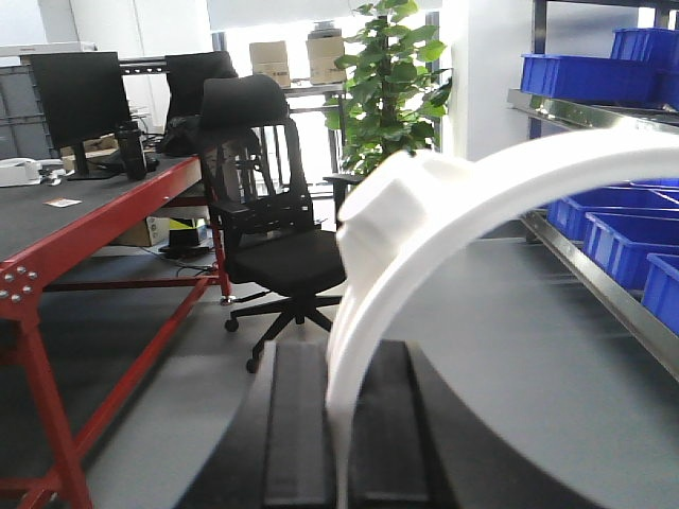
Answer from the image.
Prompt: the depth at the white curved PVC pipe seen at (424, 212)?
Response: 8.5 centimetres, roughly.

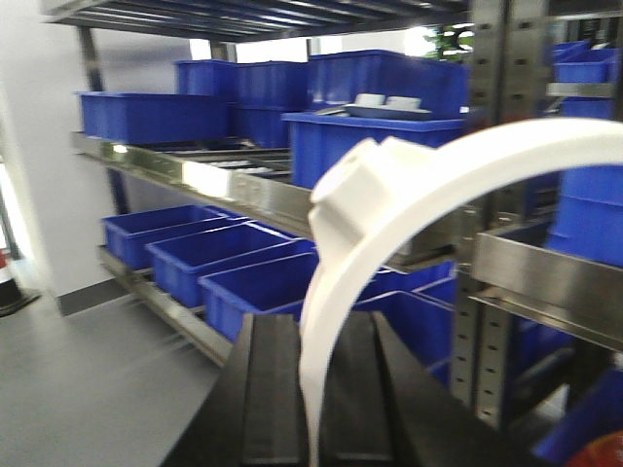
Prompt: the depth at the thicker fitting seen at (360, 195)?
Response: 8.8 centimetres, roughly.

